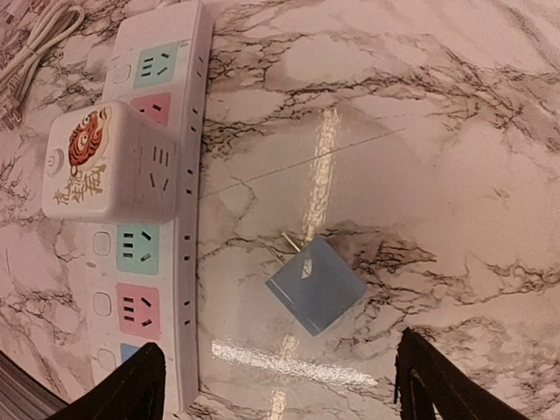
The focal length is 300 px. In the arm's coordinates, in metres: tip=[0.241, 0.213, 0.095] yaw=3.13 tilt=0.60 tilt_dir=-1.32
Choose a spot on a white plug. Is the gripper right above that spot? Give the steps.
White plug: pixel (111, 159)
Spot straight below the gripper: (296, 317)
Gap right in the picture ≈ -0.071 m
Gap up in the picture ≈ 0.075 m
Picture right, in the arm's axes = (cos(yaw), sin(yaw)) = (cos(3.13), sin(3.13)) = (-1.000, 0.012)
Picture up, in the arm's axes = (-sin(yaw), cos(yaw)) = (-0.012, -1.000)
Move = gap right · picture right + gap up · picture up = -0.071 · (-1.000, 0.012) + 0.075 · (-0.012, -1.000) = (0.070, -0.076) m
New position = tip + move = (0.241, 0.213) + (0.070, -0.076) = (0.311, 0.137) m
Length of the move = √(0.070² + (-0.076)²) = 0.103 m
Lined up (within 0.02 m)? 0.103 ≥ 0.02, so no
